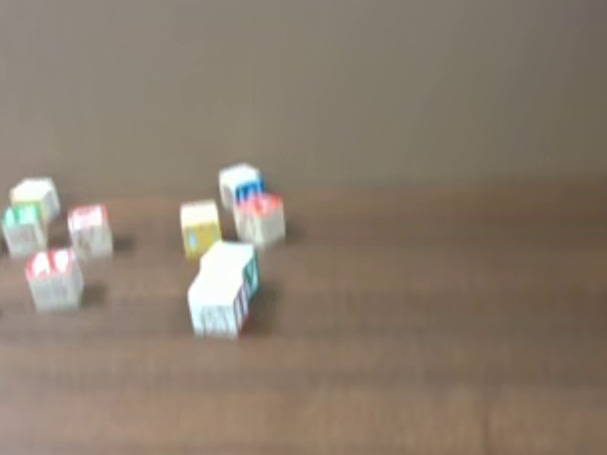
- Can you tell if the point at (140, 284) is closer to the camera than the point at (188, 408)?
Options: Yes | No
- No
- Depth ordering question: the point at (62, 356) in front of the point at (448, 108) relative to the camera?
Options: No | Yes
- Yes
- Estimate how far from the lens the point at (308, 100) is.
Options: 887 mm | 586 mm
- 586 mm
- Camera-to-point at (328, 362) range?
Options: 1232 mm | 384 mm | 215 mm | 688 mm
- 384 mm
